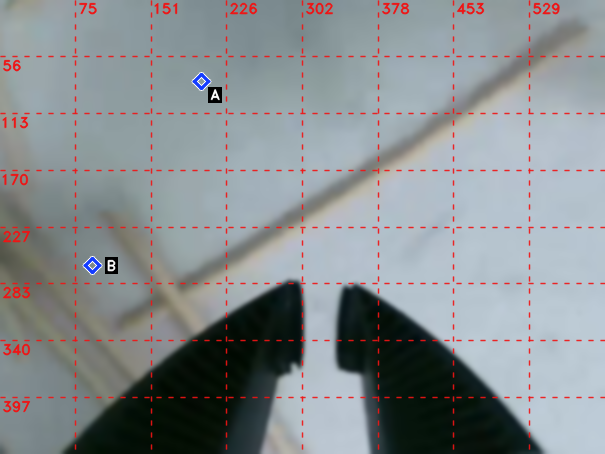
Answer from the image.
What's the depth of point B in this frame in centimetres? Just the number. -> 19.6
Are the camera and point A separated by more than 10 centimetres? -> Yes
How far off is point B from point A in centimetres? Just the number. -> 7.2
